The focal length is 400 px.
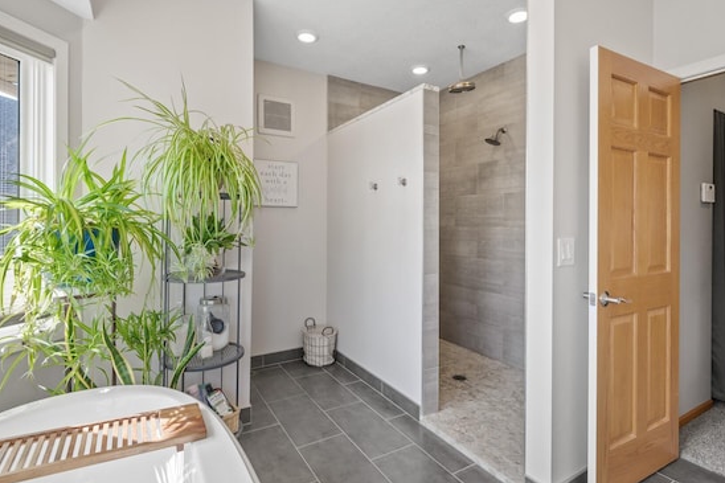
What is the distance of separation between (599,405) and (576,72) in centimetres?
149

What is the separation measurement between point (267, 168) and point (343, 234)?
88 centimetres

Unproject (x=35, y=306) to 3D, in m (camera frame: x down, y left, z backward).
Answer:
(0.22, 1.13, -1.40)

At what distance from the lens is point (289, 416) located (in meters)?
2.61

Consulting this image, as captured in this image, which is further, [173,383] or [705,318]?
[705,318]

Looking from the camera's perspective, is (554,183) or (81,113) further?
(81,113)

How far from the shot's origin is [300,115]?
3620 mm

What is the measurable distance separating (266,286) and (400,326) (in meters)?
1.38

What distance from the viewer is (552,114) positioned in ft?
5.59

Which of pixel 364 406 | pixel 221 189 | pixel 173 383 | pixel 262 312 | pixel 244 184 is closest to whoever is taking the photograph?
pixel 173 383

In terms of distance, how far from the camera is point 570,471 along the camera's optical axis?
1.80m

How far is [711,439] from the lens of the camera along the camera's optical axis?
2.24 metres

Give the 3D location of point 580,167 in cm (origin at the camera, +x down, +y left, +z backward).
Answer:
(-35, -101, -181)

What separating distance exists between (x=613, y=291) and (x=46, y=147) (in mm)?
2717

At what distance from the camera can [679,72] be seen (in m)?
2.01

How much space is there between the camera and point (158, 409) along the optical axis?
1.04 metres

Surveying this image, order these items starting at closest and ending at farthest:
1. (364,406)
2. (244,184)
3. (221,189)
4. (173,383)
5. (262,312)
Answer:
(173,383) < (244,184) < (221,189) < (364,406) < (262,312)

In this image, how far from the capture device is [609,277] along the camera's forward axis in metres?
1.74

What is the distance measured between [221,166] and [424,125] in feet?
4.13

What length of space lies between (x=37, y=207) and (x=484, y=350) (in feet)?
11.1

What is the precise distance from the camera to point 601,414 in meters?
1.71

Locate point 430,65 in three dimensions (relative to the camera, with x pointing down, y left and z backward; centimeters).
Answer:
(-157, -61, -350)

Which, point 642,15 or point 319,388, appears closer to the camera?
point 642,15
